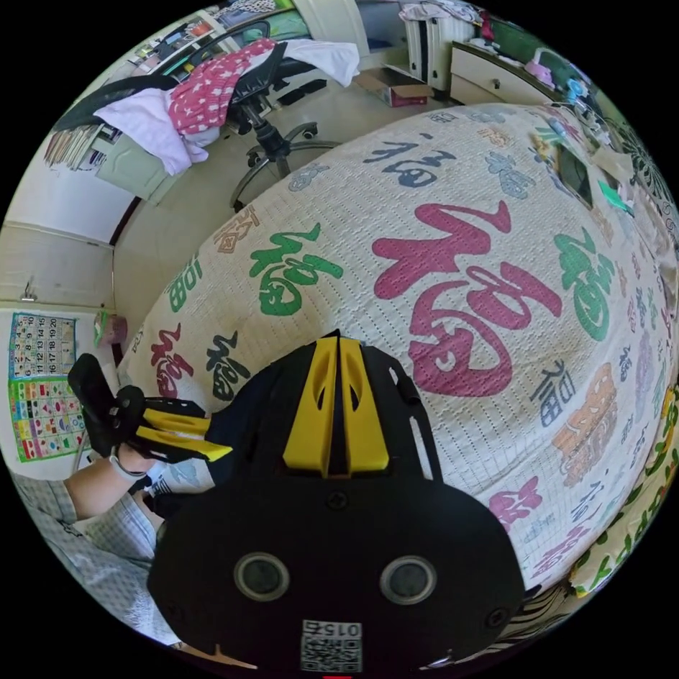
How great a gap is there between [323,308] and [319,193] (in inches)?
6.03

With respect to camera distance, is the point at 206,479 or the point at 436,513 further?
the point at 206,479

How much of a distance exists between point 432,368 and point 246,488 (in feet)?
0.579

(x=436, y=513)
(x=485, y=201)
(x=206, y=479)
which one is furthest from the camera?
(x=206, y=479)

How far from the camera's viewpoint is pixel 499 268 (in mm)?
163

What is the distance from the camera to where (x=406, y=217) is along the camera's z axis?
0.190 m

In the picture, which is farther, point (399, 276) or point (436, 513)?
point (399, 276)

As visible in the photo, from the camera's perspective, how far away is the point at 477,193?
0.163 m

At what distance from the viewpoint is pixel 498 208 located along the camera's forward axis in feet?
0.526

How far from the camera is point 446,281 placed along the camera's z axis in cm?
17.9

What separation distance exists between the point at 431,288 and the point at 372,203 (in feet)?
0.384

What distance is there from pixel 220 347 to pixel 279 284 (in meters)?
0.111

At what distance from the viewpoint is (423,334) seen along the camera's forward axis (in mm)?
183

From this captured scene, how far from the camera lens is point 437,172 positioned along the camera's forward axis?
7.02 inches

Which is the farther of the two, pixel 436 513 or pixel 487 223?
pixel 487 223

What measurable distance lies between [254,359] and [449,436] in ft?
0.704

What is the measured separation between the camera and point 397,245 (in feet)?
0.633

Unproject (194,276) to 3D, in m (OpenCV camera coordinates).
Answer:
(-0.215, -0.094, 0.247)

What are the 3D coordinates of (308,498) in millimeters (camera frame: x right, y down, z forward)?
(-8, 42, 43)

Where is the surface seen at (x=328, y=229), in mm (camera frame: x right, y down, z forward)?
(-13, -124, 209)

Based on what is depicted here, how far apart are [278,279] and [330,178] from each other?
0.154 m

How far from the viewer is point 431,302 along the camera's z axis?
0.183m

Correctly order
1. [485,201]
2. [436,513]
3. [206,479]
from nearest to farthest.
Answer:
[436,513], [485,201], [206,479]
